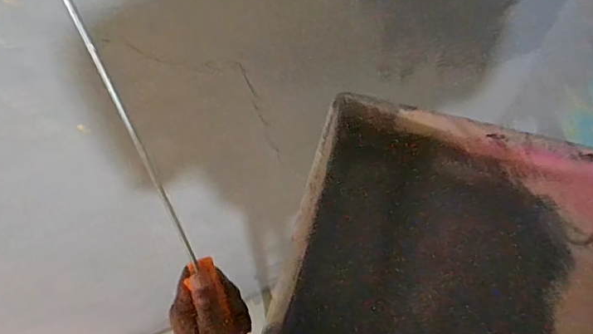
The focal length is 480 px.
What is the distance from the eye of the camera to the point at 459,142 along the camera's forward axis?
1.734 feet

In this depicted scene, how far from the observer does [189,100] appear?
839 mm

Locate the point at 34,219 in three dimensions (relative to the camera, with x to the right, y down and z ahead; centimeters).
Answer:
(-111.6, 23.1, 215.9)

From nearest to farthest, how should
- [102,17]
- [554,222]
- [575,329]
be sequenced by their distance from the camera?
[575,329]
[554,222]
[102,17]

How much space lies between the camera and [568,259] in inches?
18.73

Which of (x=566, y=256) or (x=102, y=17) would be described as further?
(x=102, y=17)

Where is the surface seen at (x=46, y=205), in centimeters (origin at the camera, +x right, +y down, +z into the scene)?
(-107.3, 17.2, 217.3)

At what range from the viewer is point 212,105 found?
0.856 metres

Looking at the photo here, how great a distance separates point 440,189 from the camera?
1.746 ft

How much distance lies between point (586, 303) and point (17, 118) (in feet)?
7.056

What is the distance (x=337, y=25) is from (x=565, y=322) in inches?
18.87

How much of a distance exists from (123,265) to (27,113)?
2.569ft

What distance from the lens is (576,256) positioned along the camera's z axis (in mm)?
475

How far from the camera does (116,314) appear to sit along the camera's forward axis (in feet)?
7.720

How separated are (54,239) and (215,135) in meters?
1.615

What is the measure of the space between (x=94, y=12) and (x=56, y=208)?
188.3 cm

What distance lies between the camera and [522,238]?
498mm

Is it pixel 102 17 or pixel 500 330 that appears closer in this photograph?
pixel 500 330

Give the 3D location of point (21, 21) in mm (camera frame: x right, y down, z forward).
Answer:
(-282, -150, 531)

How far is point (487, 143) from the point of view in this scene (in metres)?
0.520

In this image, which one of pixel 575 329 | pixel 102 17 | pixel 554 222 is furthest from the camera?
pixel 102 17

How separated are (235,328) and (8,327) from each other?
213.7 centimetres

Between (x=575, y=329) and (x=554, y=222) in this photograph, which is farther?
(x=554, y=222)
